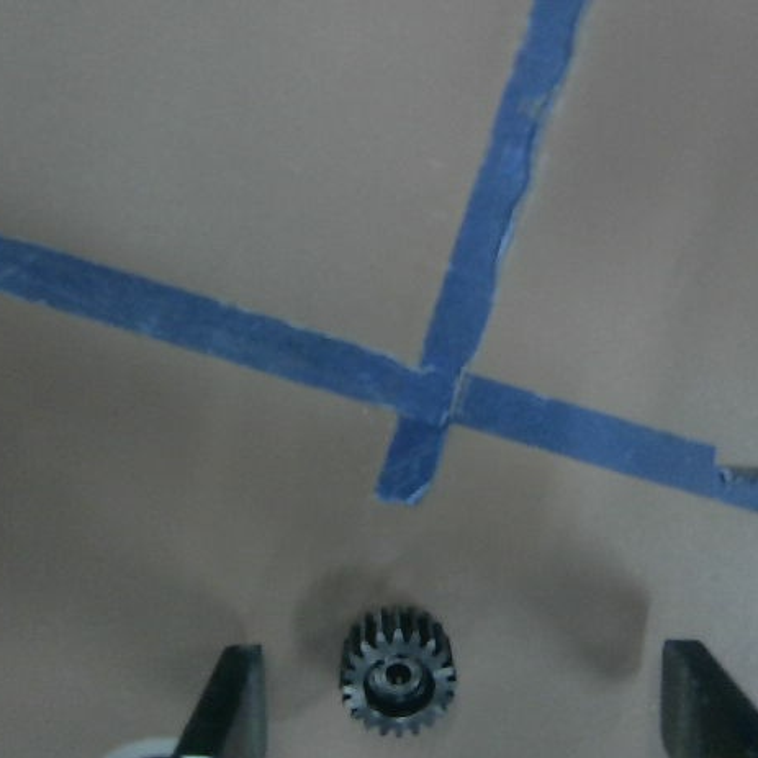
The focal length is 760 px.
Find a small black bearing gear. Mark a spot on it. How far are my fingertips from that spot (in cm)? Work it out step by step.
Where the fingertips would meet: at (459, 668), depth ≈ 16.0 cm
Small black bearing gear: at (398, 667), depth ≈ 14.6 cm
Forward = object depth - fingertip depth = 14.6 - 16.0 = -1.4 cm
Right of the fingertips ≈ -1.3 cm
Down from the fingertips ≈ -0.5 cm
Straight-line distance = √(forward² + right² + down²) = √((-1.4)² + (-1.3)² + (-0.5)²) = 2.0 cm
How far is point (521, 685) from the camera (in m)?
0.15
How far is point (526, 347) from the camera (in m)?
0.14
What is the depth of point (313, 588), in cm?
14.7
